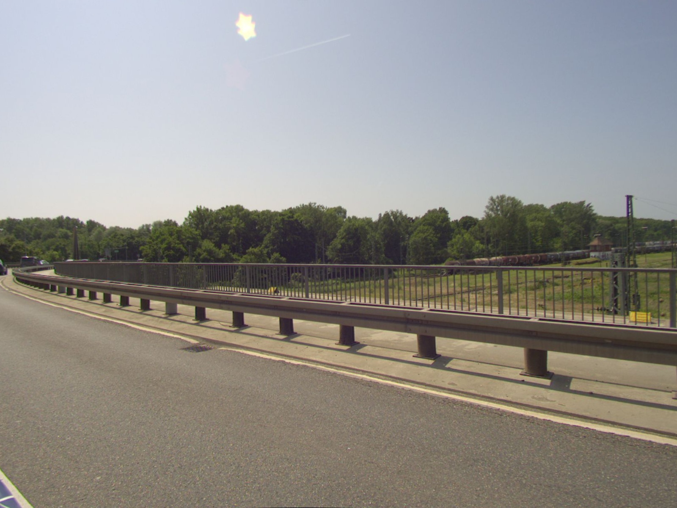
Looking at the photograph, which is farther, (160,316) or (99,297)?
(99,297)

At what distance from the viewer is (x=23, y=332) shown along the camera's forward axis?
833 centimetres

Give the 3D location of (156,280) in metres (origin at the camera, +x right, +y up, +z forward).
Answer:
(-7.09, -1.00, 15.87)

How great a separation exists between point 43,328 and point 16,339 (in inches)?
48.9

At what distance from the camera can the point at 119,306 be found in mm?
11416

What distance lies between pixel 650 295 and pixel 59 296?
17.7 meters

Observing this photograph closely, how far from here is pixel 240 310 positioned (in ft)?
24.8

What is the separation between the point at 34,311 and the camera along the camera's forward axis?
1192cm

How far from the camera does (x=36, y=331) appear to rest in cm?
847

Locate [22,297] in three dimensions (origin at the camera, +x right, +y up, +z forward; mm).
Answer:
(-12965, -1739, 16306)

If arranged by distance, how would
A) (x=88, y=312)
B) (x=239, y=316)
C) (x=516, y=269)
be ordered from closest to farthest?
(x=516, y=269) < (x=239, y=316) < (x=88, y=312)

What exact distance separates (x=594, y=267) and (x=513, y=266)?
3.86 feet

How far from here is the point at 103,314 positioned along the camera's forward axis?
10667mm

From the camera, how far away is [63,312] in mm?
11512

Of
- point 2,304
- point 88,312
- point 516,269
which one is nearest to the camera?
point 516,269

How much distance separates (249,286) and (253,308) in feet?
15.4

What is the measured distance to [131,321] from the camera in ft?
30.6

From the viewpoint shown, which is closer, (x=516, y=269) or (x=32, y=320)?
(x=516, y=269)

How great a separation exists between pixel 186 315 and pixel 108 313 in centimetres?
281

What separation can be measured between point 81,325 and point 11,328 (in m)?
1.39

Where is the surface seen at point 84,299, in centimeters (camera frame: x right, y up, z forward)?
(-884, -153, 1400)

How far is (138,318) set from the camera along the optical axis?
32.0 ft

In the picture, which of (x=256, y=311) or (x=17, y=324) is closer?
(x=256, y=311)
